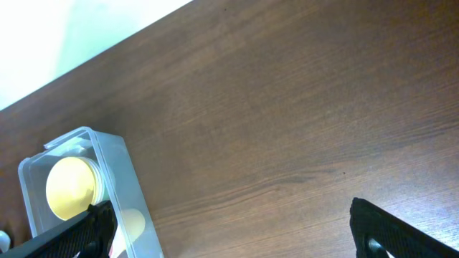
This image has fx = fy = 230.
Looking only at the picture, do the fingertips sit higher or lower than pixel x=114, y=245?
higher
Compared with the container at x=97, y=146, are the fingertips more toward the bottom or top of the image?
bottom
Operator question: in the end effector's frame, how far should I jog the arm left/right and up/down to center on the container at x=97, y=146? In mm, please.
231 mm to the left, 128 mm down
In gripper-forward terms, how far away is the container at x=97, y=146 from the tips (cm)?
28.4 cm
